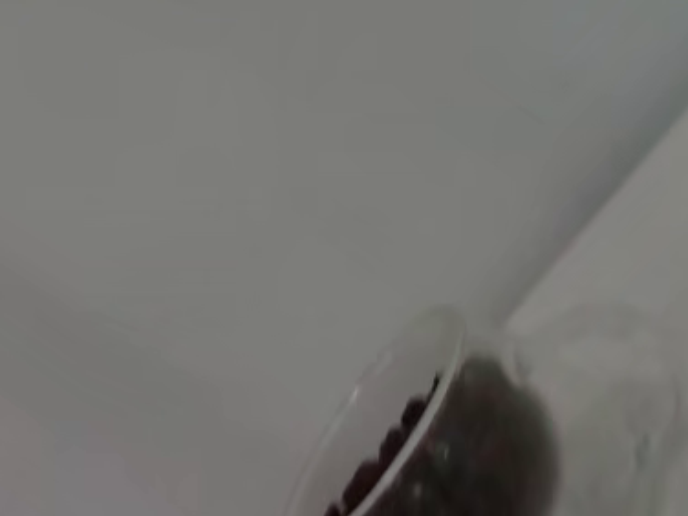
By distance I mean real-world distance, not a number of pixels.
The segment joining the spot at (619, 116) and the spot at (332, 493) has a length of 9.8 inches.
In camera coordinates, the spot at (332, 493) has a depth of 12.7 inches.
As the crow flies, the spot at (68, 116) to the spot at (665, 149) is 9.9 inches.
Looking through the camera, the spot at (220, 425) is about 20.7 inches away.
